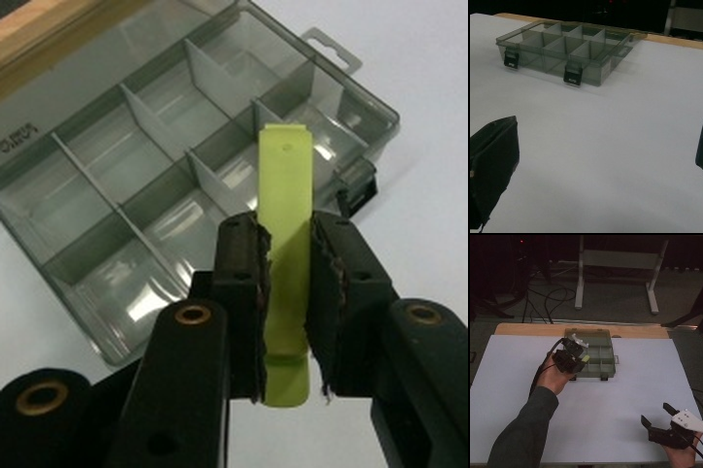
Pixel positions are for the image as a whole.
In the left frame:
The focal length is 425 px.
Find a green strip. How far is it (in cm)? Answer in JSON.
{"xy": [283, 205], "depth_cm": 8.8}
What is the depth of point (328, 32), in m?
0.302
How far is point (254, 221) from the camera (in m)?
0.095
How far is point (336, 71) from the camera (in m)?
0.241
